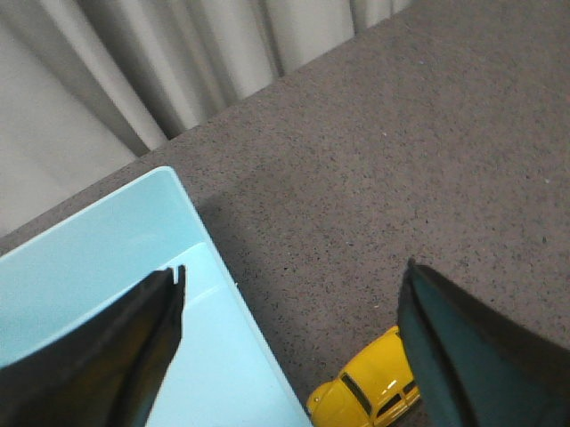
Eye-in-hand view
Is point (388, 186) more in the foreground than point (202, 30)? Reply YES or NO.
YES
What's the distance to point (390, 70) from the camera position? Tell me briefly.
54.6 centimetres or so.
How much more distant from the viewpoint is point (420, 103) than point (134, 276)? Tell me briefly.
6.7 centimetres, approximately.
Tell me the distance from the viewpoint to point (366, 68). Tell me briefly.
56.2 centimetres, roughly.
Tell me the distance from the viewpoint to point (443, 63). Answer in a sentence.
It's 52.8 centimetres away.
